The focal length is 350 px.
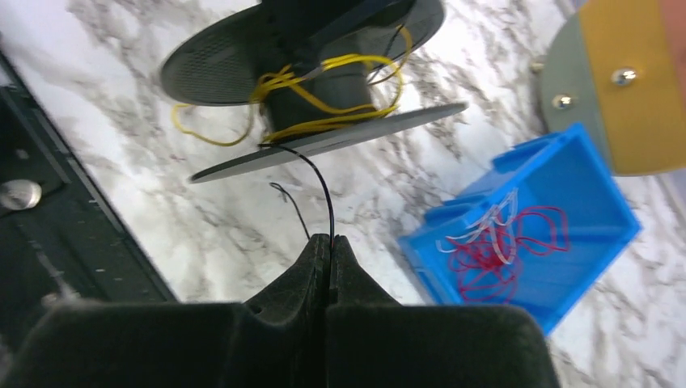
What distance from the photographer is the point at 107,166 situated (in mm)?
351

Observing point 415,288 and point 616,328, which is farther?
point 616,328

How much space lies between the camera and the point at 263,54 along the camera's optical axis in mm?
199

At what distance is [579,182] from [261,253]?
15.55 inches

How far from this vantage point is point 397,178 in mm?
447

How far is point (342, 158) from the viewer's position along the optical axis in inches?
16.84

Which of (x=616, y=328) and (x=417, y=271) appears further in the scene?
(x=616, y=328)

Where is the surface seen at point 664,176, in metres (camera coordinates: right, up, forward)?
(0.558, 0.034, 0.606)

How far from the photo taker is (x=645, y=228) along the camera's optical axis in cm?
57.5

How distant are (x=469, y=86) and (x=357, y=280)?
1.568 ft

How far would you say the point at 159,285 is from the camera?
35.3 cm

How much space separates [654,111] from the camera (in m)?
0.38

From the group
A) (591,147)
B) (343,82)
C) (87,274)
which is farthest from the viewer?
(591,147)

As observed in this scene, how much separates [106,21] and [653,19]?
58.4 centimetres

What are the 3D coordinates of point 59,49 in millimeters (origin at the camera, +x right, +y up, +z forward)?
(-289, 148, 351)

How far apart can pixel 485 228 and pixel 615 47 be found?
0.858 ft

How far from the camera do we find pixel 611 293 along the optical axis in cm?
53.5

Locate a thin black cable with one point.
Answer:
(324, 185)
